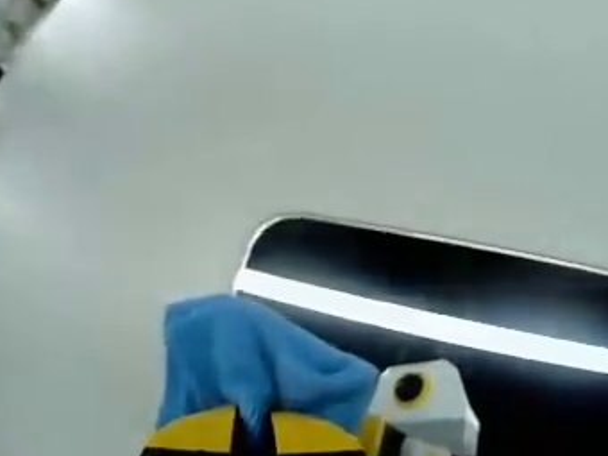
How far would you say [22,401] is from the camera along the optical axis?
0.166m

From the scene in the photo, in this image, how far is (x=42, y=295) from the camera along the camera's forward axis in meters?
0.194

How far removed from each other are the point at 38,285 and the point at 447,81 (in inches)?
10.71

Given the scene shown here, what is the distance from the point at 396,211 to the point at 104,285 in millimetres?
153

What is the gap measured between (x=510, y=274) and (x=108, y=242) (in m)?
0.201

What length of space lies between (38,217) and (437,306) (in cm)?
26.3

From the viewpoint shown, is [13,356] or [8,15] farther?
[8,15]

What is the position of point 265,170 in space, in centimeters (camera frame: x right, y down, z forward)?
(-1.8, -2.8, 18.1)

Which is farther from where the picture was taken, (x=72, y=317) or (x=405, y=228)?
(x=72, y=317)

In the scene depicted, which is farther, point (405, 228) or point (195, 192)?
point (195, 192)

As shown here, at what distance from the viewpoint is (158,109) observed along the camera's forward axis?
0.228m

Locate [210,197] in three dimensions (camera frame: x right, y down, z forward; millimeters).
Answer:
(-47, -15, 185)

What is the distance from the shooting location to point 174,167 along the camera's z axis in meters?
0.201

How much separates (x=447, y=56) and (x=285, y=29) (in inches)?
4.22

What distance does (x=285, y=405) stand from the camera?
108 millimetres

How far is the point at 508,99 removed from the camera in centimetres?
16.0

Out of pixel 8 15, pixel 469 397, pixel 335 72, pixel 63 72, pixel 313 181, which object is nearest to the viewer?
pixel 469 397

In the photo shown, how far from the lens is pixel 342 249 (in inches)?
5.91

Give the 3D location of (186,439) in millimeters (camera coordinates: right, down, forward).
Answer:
(-28, 54, 82)

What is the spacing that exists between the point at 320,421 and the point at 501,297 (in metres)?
0.079

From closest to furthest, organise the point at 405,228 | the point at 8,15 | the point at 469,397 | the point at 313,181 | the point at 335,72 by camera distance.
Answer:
the point at 469,397, the point at 405,228, the point at 313,181, the point at 335,72, the point at 8,15

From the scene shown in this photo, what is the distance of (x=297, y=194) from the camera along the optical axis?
171 millimetres

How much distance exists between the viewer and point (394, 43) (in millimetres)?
193
